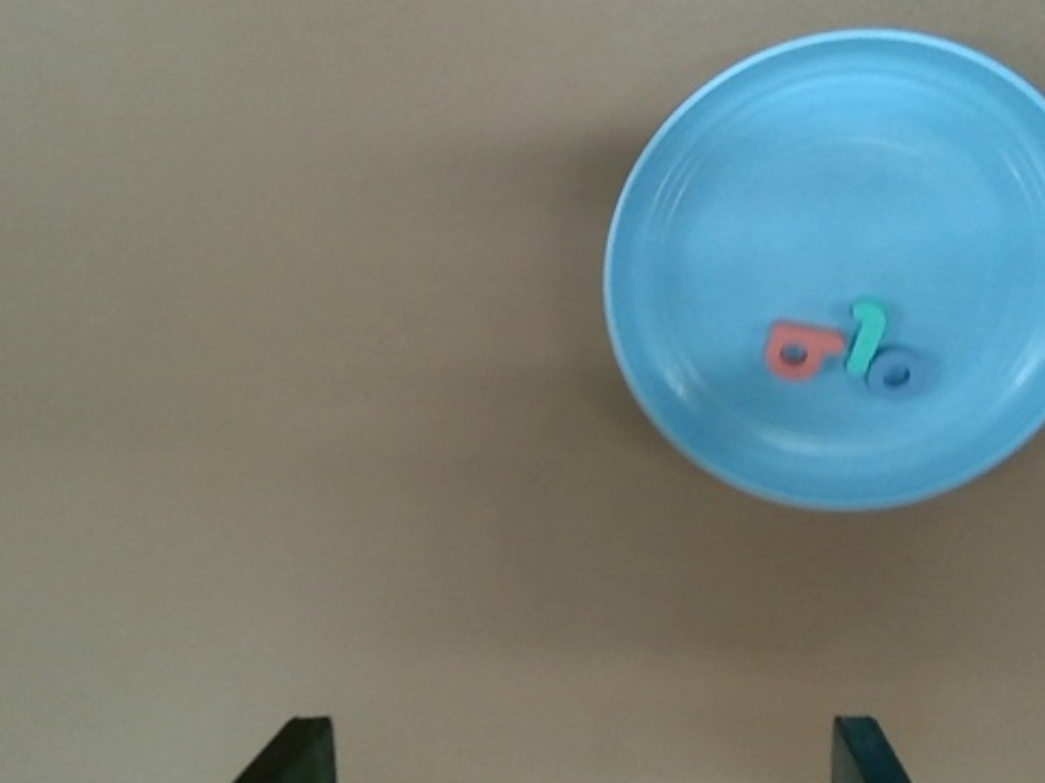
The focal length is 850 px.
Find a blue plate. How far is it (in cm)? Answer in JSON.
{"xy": [858, 255], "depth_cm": 34.9}
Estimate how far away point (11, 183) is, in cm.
40.0
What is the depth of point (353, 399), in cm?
42.1
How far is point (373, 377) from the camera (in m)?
0.414
